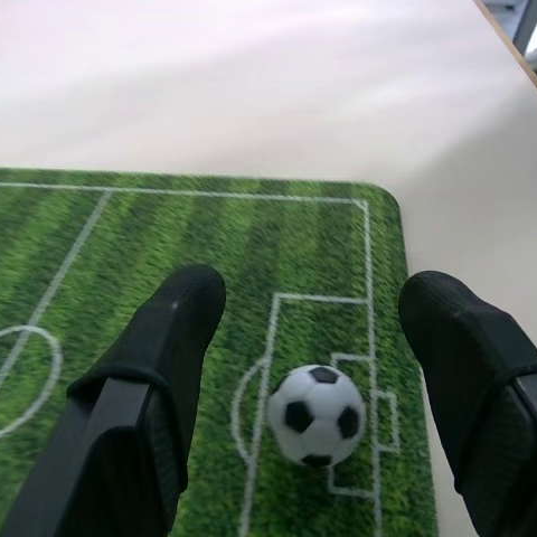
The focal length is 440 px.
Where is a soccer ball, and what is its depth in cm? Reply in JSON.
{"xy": [314, 413], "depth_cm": 10.8}
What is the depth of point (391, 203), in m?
0.183
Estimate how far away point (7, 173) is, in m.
0.220
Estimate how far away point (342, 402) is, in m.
0.110
